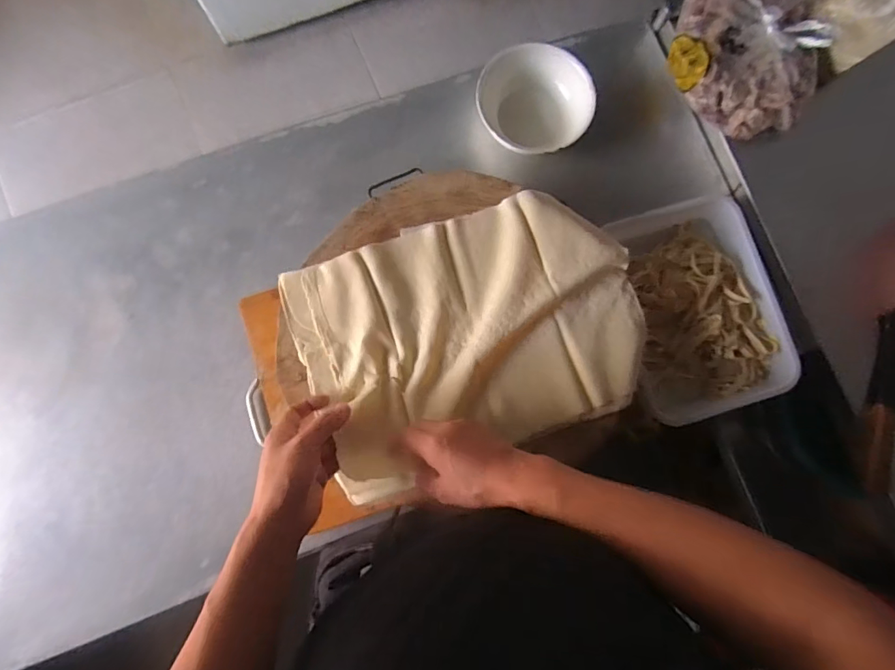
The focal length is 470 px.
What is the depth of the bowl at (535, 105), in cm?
68.1
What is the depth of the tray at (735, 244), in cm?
67.0
